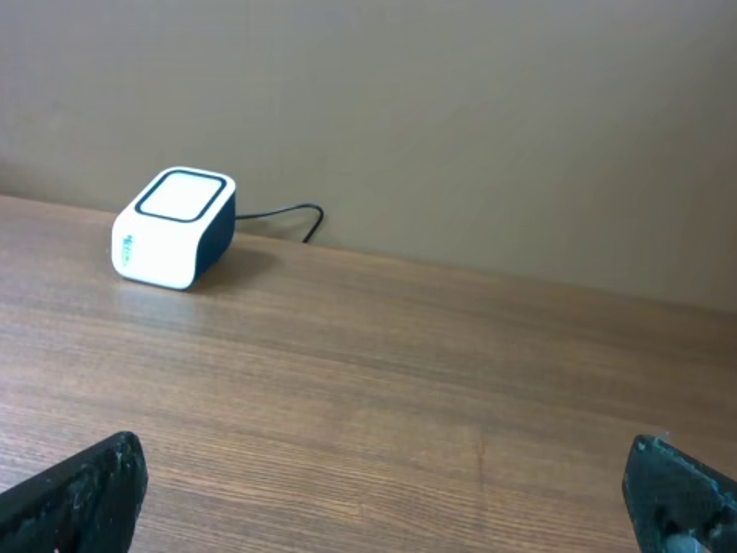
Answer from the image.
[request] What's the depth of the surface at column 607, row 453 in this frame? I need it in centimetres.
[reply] About 36.4 cm.
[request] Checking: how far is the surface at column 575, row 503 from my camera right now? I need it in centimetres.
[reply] About 31.9 cm.
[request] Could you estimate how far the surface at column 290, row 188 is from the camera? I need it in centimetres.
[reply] About 62.3 cm.
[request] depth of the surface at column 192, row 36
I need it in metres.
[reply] About 0.560 m.
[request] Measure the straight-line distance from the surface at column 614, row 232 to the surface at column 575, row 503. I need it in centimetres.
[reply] About 38.6 cm.
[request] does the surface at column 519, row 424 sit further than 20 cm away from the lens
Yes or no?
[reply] Yes.
